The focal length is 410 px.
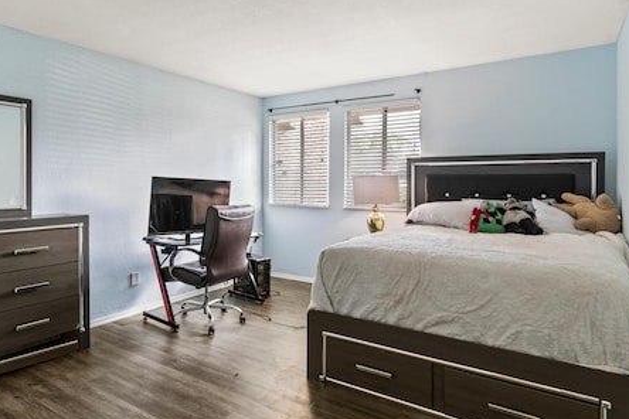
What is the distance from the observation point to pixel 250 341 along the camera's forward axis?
3.26m

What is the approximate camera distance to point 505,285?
83.9 inches

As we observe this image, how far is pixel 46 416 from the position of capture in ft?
6.90

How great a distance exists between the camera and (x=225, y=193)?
13.7 feet

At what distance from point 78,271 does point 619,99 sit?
172 inches

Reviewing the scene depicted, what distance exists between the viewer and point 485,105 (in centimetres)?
424

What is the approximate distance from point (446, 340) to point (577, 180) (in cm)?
241

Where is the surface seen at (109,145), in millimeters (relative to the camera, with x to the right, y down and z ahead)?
(-1888, -592, 3575)

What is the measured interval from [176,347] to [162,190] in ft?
4.40

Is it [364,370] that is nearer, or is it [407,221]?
[364,370]

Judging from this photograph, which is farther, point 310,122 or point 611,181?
point 310,122

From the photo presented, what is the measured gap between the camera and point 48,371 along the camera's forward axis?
2.61m

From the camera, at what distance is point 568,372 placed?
2009mm

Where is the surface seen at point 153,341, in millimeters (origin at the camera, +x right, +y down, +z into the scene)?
(-1270, 1034, 3182)

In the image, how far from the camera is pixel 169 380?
8.46 feet

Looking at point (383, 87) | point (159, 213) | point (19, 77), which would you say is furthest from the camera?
point (383, 87)

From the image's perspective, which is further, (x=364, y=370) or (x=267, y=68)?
(x=267, y=68)

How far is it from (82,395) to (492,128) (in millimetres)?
4061

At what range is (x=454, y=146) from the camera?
4.39 metres

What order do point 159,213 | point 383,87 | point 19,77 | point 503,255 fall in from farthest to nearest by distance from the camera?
point 383,87 > point 159,213 > point 19,77 > point 503,255

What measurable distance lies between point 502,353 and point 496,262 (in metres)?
0.42

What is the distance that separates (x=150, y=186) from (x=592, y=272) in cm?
337

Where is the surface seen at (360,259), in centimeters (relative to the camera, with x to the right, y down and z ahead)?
(25, 29, 251)
